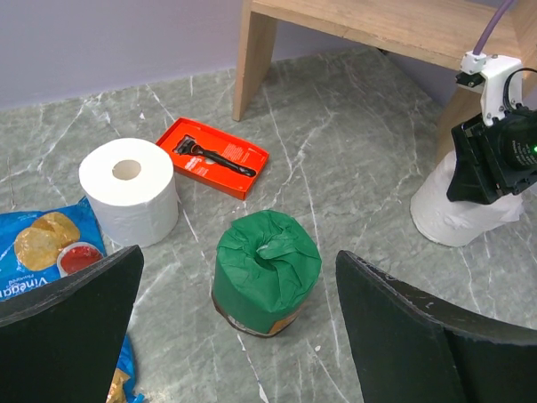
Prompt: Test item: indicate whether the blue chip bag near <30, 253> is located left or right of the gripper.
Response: Left

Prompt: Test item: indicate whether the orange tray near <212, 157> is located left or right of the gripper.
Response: Left

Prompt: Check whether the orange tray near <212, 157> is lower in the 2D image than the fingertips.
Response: No

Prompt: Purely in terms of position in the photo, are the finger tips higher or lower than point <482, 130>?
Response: Lower

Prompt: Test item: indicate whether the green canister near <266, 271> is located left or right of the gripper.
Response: Right

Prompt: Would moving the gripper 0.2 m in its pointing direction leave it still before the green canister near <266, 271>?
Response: No

